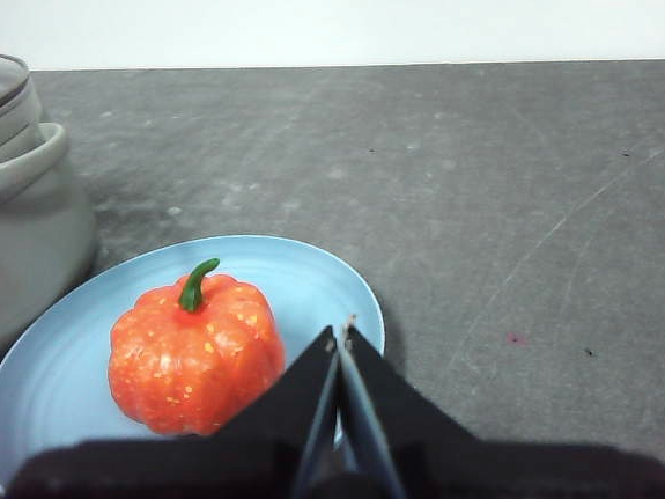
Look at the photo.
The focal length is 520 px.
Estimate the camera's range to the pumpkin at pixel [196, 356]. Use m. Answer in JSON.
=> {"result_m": 0.224}
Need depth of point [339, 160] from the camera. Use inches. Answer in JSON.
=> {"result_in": 19.6}
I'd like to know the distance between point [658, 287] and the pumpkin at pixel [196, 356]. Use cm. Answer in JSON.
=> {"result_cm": 26.8}
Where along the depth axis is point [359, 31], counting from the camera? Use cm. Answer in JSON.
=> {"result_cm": 73.5}
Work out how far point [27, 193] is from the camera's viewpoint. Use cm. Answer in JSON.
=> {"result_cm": 28.4}
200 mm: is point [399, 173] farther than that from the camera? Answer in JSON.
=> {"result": true}
